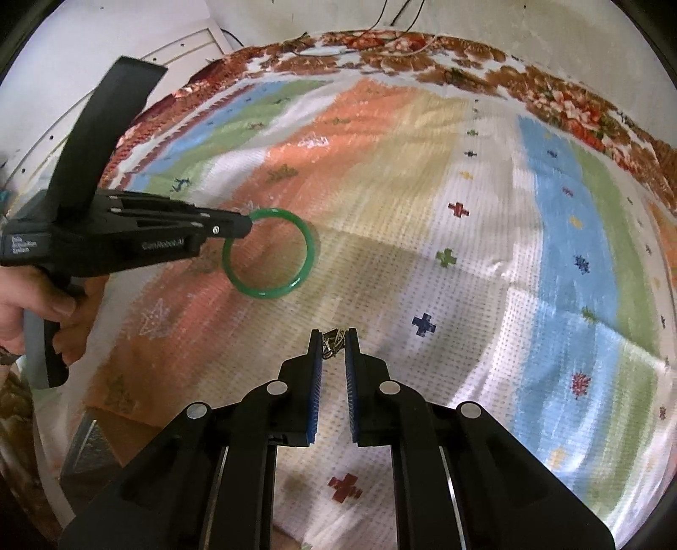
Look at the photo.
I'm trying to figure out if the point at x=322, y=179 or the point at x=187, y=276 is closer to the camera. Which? The point at x=187, y=276
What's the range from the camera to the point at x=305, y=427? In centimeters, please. 6.1 centimeters
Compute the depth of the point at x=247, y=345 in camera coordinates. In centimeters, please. 17.4 centimeters
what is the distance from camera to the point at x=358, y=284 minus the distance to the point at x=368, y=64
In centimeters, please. -31.5 centimeters
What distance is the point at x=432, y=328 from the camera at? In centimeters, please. 16.3 centimeters
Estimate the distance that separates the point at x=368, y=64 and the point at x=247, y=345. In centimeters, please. 69.6 centimeters
